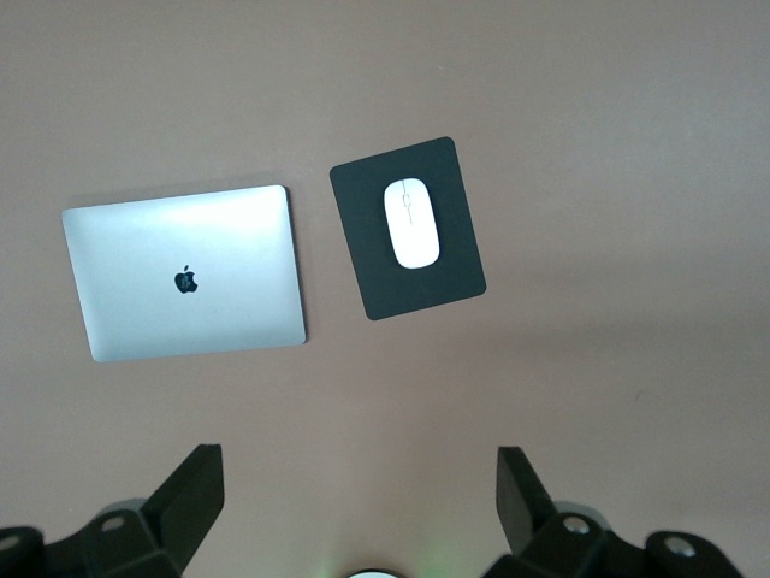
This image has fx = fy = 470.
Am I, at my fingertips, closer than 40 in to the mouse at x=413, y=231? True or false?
true
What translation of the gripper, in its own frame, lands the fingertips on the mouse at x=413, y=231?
1.6 in to the right, 4.0 in up, 16.9 in forward
